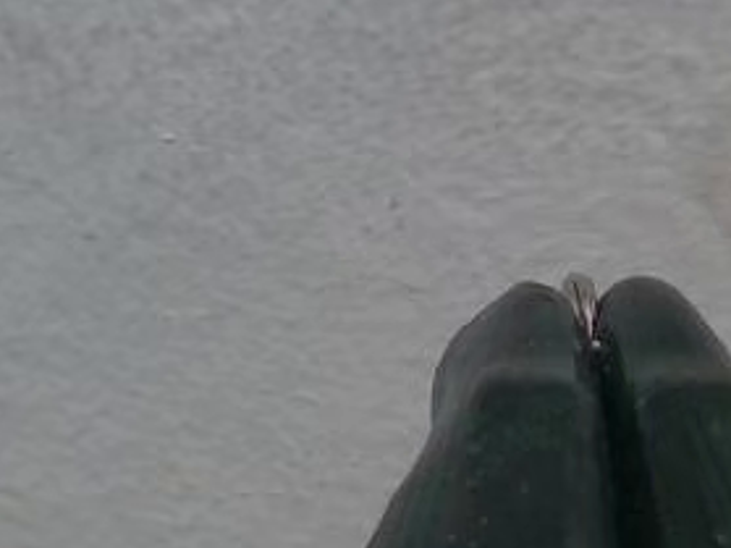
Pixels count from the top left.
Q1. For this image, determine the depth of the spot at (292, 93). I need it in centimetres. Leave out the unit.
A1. 12.6

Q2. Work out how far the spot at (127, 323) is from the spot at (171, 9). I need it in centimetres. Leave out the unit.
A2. 4.5

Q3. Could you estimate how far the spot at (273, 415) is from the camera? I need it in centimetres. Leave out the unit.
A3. 15.0

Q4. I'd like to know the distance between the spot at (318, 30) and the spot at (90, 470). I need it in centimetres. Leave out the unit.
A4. 7.9

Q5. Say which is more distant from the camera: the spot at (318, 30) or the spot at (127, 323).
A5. spot at (127, 323)

